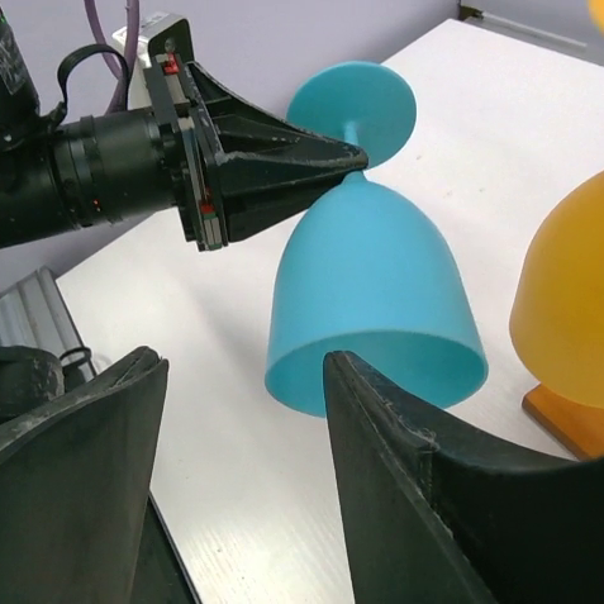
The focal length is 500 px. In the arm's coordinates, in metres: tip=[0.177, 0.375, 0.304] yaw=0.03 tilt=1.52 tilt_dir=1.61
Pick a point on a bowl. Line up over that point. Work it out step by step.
Bowl: pixel (369, 294)
Where the gripper would land: (364, 546)
Offset right in the picture ≈ 0.039 m
Offset up in the picture ≈ 0.030 m
Picture right, in the arm's axes = (cos(yaw), sin(yaw)) = (cos(0.03), sin(0.03)) = (1.000, 0.030)
Picture up, in the arm's axes = (-sin(yaw), cos(yaw)) = (-0.030, 1.000)
Move = offset right · picture right + offset up · picture up = 0.039 · (1.000, 0.030) + 0.030 · (-0.030, 1.000) = (0.038, 0.031) m
Goal = tip + move = (0.177, 0.375) + (0.038, 0.031) = (0.215, 0.406) m
Distance to move = √(0.038² + 0.031²) = 0.049 m
Lined up before the move (within 0.02 m)? 0.049 ≥ 0.02, so no
